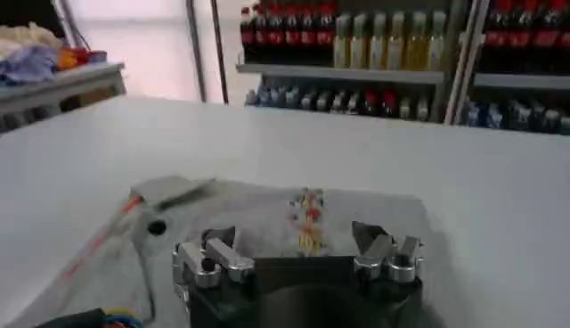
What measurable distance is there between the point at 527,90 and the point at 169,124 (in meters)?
1.363

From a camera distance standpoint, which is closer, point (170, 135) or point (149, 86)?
point (170, 135)

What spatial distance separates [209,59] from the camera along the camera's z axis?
6.954 feet

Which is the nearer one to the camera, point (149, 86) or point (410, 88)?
point (410, 88)

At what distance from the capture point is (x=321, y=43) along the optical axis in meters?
1.224

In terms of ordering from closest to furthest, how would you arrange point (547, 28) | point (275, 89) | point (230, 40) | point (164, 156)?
point (164, 156)
point (547, 28)
point (275, 89)
point (230, 40)

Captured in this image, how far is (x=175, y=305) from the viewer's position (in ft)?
0.681

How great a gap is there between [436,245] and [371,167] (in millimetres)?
143

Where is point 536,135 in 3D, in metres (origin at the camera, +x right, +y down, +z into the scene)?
(0.380, -0.053, 0.447)

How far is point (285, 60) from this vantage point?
1.322 meters

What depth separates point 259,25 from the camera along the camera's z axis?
4.208ft

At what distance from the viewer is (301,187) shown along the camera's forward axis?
1.116ft

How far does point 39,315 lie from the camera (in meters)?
0.207

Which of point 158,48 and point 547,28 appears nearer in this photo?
point 547,28

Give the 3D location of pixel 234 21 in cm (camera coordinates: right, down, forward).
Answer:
(-35.4, -97.1, 193.1)

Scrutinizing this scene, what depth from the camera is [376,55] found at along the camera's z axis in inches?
45.93

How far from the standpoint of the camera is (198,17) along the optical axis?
2.000m

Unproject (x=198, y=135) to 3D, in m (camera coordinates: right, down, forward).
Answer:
(-0.151, -0.056, 0.493)

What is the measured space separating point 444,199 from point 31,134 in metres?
0.682

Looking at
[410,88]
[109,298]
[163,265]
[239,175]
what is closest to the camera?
[109,298]

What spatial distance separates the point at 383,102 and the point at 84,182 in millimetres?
1137

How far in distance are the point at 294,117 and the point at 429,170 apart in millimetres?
267

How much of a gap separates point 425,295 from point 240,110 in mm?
476
